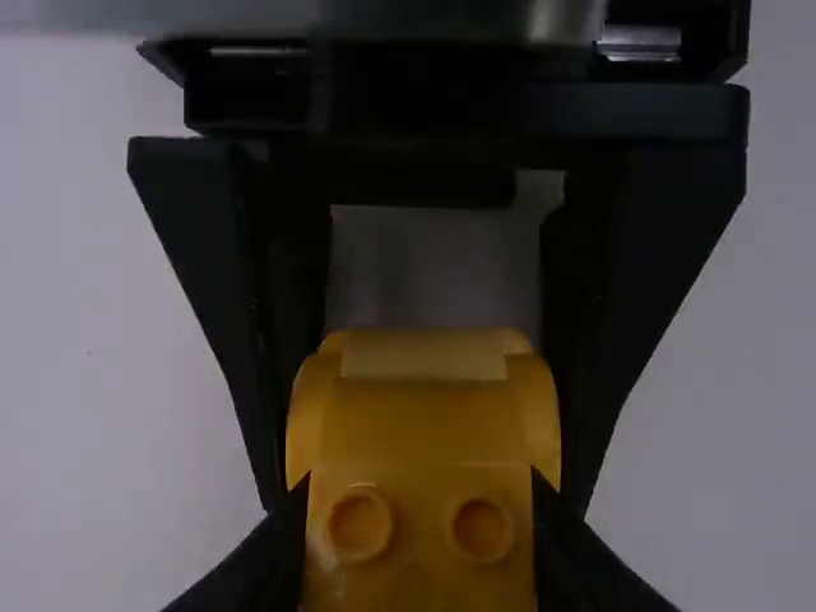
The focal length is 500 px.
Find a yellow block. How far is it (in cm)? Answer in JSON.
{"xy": [421, 427], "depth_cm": 7.9}
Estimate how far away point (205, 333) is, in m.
0.091
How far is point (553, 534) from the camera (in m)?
0.066
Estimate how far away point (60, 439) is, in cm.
13.6
